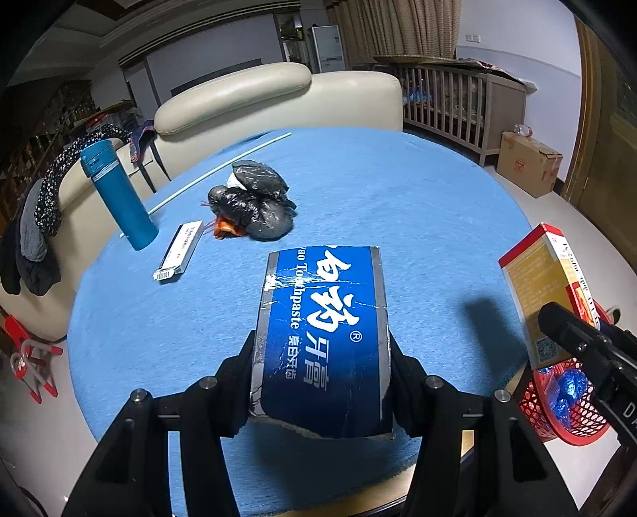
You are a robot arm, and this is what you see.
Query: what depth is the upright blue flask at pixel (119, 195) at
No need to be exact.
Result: about 30 cm
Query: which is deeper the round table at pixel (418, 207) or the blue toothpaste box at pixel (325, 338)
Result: the round table
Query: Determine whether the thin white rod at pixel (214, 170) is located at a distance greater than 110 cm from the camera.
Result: no
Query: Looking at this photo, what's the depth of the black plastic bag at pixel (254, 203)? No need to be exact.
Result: about 30 cm
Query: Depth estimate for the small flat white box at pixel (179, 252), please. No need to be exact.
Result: about 31 cm
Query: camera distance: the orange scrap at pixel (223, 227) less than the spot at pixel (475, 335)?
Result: no
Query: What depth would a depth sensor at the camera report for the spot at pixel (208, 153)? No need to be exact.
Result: about 67 cm
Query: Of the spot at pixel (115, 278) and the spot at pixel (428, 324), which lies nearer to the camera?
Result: the spot at pixel (428, 324)
